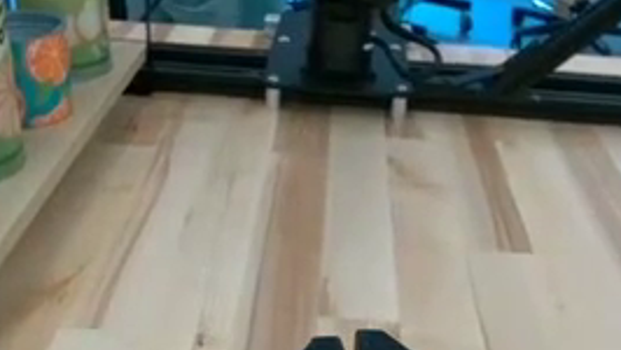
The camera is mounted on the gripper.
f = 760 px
Looking at this photo, is pixel (66,110) farther from the camera than pixel (416,157)?
A: No
B: Yes
A
Depth check: is pixel (260,262) in front of pixel (225,169) from the camera's point of view?
A: Yes
B: No
A
depth of pixel (183,206)
A: 92 centimeters
B: 49 centimeters
C: 14 centimeters
D: 26 centimeters
B
Pixel (87,241) and pixel (582,215): which is further from the camera?
A: pixel (87,241)
B: pixel (582,215)
B
